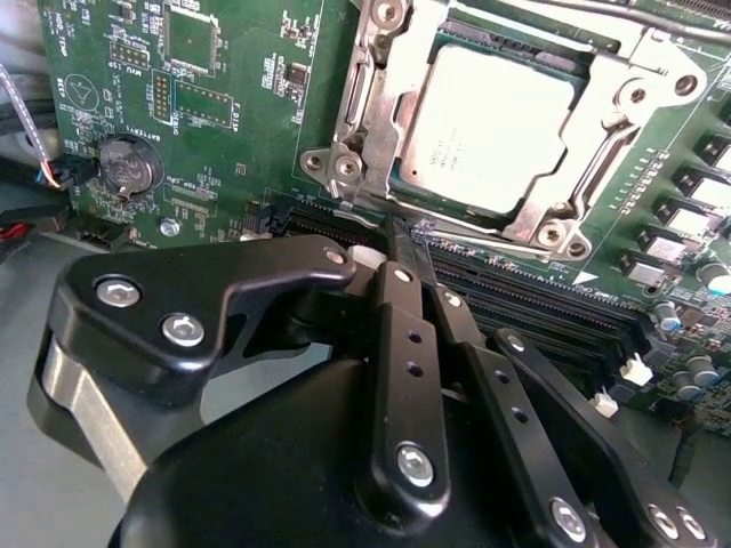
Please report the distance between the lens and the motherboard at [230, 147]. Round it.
Roughly 16 cm.
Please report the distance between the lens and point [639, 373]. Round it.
Roughly 16 cm.
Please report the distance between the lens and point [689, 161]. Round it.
Roughly 13 cm.
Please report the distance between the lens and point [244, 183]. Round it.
Roughly 16 cm.
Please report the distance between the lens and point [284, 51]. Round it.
Roughly 14 cm.
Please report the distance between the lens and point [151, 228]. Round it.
Roughly 19 cm.
